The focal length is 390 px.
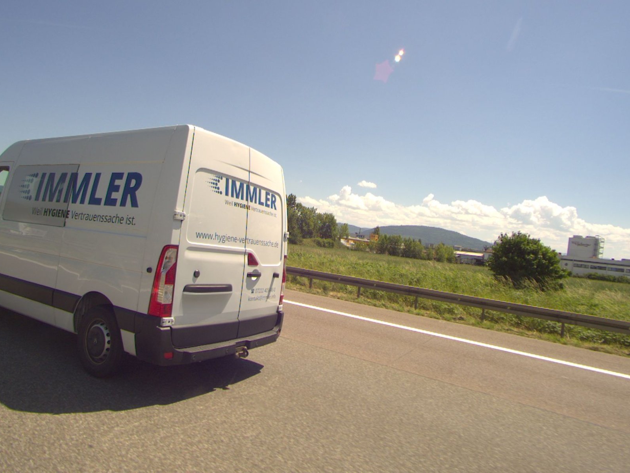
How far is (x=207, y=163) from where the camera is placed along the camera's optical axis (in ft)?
10.6

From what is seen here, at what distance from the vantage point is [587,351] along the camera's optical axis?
968 centimetres

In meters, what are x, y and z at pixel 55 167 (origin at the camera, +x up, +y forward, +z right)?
(0.76, 4.35, -3.00)

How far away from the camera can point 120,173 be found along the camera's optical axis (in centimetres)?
374

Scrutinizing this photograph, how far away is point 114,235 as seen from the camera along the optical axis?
359 centimetres

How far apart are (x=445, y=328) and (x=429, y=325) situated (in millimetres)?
397

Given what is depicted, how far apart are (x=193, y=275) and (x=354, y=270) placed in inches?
587

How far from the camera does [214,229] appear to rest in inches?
120

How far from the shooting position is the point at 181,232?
3.17m

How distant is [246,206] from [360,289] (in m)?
11.2

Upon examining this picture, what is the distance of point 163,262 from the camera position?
3234mm

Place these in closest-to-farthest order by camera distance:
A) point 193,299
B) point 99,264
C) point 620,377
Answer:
point 193,299 → point 99,264 → point 620,377

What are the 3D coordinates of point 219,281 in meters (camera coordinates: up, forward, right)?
(-0.33, 2.93, -0.73)

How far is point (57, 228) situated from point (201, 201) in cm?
210

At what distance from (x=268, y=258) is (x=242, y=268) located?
0.85 feet

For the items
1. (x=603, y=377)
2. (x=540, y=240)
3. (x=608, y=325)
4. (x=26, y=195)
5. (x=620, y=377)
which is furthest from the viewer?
(x=540, y=240)

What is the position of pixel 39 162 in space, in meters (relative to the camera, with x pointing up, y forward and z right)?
(0.86, 4.56, -3.35)

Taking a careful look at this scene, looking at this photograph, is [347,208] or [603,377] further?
[603,377]

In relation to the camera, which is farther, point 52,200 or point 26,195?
point 26,195

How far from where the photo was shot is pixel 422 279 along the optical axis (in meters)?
16.1

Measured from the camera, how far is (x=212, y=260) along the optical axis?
9.81 ft

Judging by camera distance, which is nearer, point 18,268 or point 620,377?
point 18,268

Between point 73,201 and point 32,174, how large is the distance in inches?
47.8
